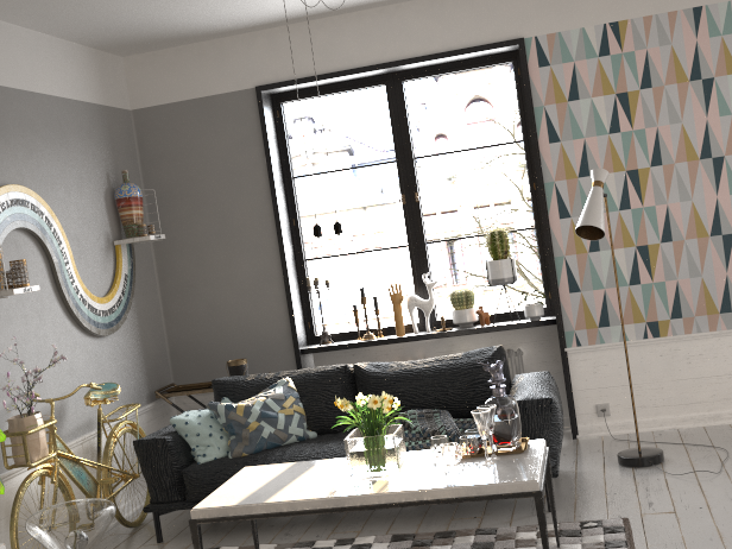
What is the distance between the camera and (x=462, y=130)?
37.7m

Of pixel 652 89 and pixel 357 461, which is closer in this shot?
pixel 357 461

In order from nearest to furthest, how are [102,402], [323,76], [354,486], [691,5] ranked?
1. [354,486]
2. [102,402]
3. [691,5]
4. [323,76]

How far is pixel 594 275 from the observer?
6.84 m

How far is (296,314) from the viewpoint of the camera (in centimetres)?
729

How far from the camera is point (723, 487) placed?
5.35m

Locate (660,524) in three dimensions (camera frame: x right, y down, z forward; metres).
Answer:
(1.36, 1.16, 4.91)

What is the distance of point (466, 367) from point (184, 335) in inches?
94.1

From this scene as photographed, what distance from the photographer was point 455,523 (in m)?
5.38

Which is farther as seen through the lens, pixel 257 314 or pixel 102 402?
pixel 257 314

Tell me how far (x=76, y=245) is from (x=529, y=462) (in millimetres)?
3307

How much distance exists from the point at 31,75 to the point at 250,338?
2335 mm

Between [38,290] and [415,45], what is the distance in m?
3.03

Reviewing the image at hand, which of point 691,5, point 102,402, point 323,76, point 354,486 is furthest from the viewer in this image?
point 323,76

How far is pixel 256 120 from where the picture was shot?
722 cm

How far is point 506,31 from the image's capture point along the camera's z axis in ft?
22.4

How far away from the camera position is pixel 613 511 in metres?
5.21

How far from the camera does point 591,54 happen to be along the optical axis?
22.1ft

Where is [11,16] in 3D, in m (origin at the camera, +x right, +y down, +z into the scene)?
(-1.96, -1.43, 5.76)

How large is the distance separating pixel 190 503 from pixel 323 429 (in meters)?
0.88

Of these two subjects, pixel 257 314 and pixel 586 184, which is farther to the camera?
pixel 257 314

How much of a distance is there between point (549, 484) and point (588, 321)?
2318 millimetres

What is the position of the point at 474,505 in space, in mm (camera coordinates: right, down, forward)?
(583, 1241, 5660)
